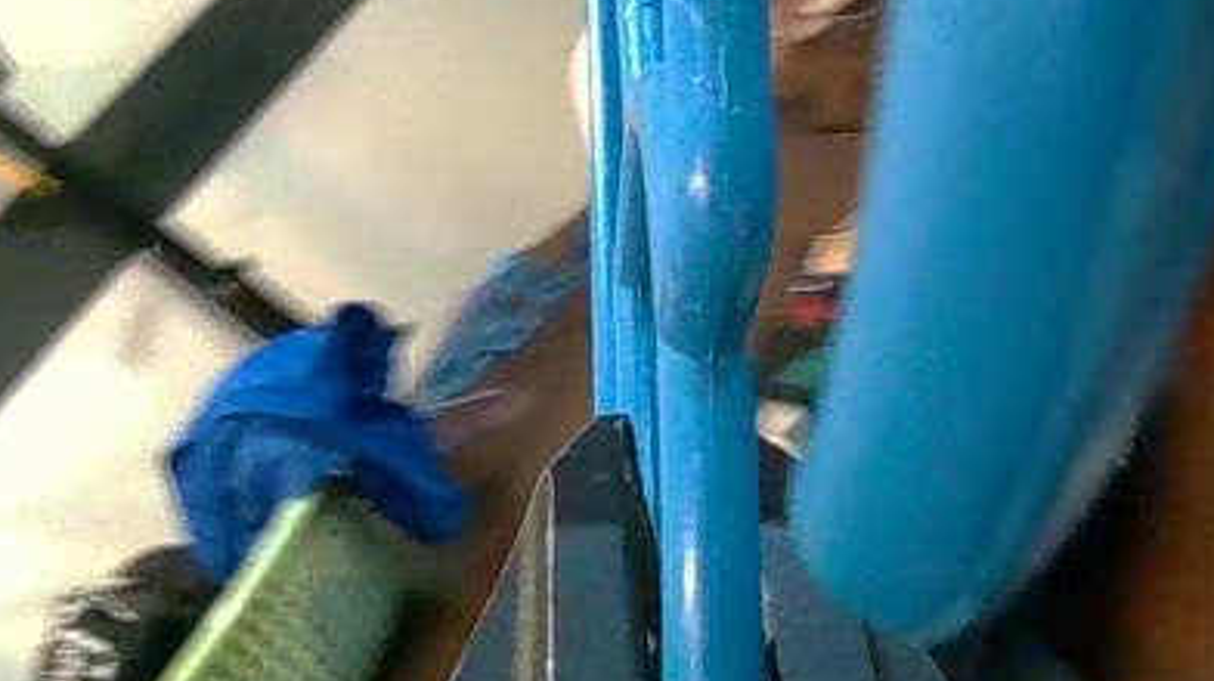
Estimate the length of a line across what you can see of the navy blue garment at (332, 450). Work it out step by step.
True size ≈ 13.2 cm
Opposite edges: (187, 515), (413, 414)
Apparent size = √((413 − 187)² + (515 − 414)²) = 248 px
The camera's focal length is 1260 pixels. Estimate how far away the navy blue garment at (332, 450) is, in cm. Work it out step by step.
Depth = focal length × true size / apparent size = 1260 × 13.2 / 248 = 67.1 cm
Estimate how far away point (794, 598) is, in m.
0.076
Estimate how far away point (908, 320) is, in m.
0.048
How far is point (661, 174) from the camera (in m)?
0.067
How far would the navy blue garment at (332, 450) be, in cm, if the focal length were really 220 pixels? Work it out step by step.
Depth = focal length × true size / apparent size = 220 × 13.2 / 248 = 11.7 cm
